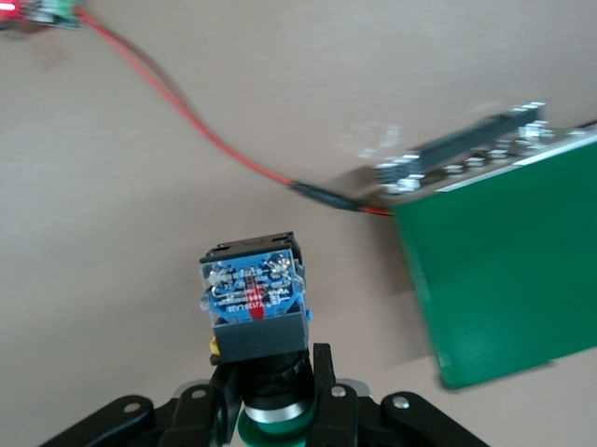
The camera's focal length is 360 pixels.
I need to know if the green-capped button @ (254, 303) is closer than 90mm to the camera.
no
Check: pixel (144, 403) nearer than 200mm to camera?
yes
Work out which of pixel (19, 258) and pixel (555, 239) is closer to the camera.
pixel (555, 239)
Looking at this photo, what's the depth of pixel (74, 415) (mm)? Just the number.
345
